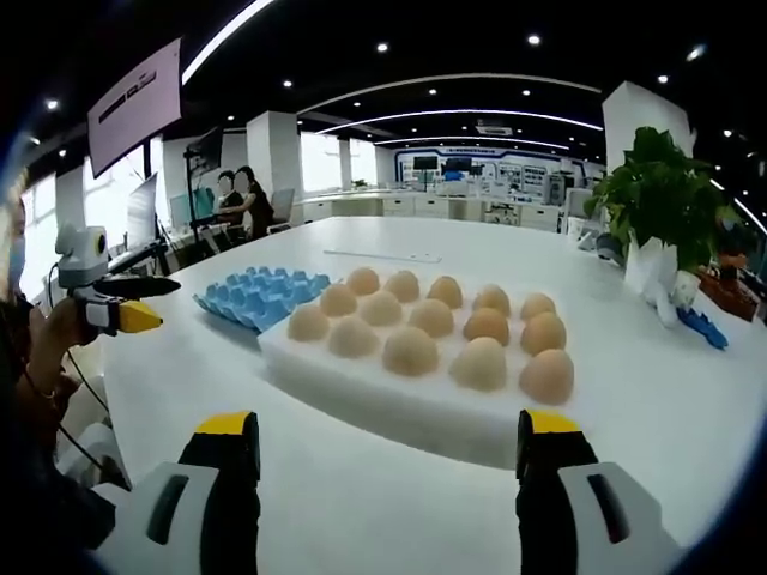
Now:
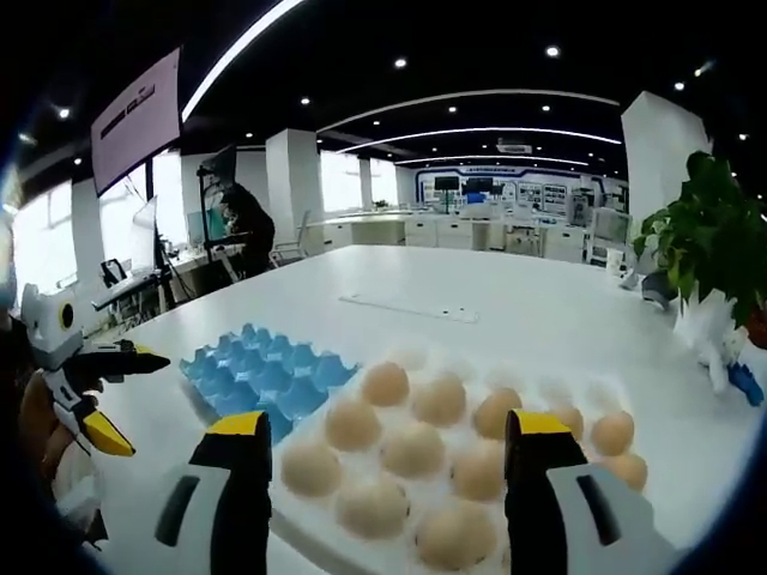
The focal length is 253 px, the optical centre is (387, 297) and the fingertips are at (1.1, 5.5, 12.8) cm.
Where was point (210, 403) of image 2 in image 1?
[227, 311]
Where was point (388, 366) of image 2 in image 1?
[366, 271]
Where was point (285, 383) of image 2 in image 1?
[287, 293]
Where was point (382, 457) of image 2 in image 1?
[360, 316]
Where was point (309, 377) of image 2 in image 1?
[306, 287]
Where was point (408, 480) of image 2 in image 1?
[378, 329]
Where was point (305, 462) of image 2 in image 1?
[305, 322]
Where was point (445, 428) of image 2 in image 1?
[405, 303]
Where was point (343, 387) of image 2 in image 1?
[332, 285]
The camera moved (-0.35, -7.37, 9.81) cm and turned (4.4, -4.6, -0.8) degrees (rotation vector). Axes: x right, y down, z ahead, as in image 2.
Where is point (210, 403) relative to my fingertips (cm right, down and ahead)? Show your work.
In image 1: (227, 311)
Lens distortion: too large to triangulate
Depth ≈ 19.1 cm
Right of the camera ≈ -17.7 cm
Down from the camera ≈ 10.6 cm
Offset = (right, down, depth) - fingertips = (-17.7, 10.6, 19.1) - (1.1, 5.5, 12.8) = (-18.8, 5.1, 6.3) cm
Between the fingers? no
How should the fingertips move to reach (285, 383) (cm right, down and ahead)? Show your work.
In image 1: (287, 293)
Lens distortion: too large to triangulate
Depth ≈ 24.5 cm
Right of the camera ≈ -10.9 cm
Down from the camera ≈ 9.3 cm
Offset = (right, down, depth) - fingertips = (-10.9, 9.3, 24.5) - (1.1, 5.5, 12.8) = (-12.0, 3.8, 11.7) cm
Between the fingers? no
